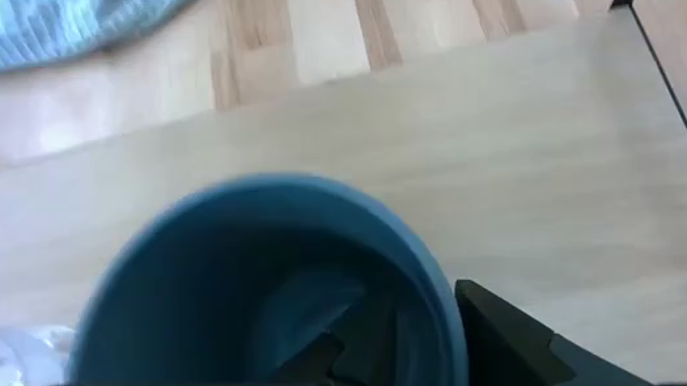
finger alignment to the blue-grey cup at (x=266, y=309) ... 5 cm left, 2 cm down
